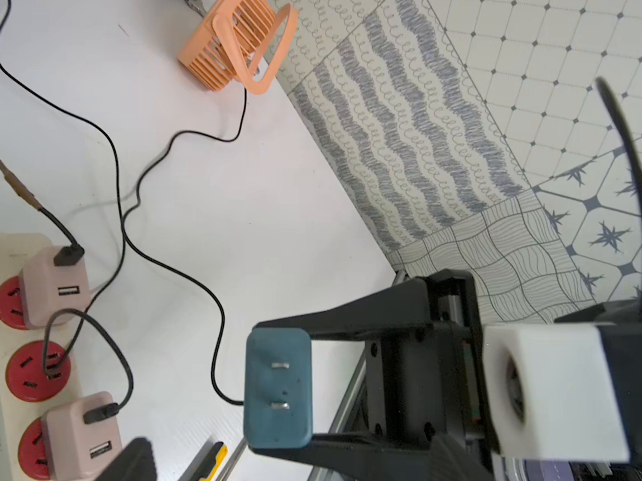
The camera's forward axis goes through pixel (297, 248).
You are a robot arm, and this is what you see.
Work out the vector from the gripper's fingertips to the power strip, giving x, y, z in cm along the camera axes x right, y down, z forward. (-19.6, -4.4, 15.8)
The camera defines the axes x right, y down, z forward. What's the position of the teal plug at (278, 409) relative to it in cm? (-0.6, 6.1, 14.8)
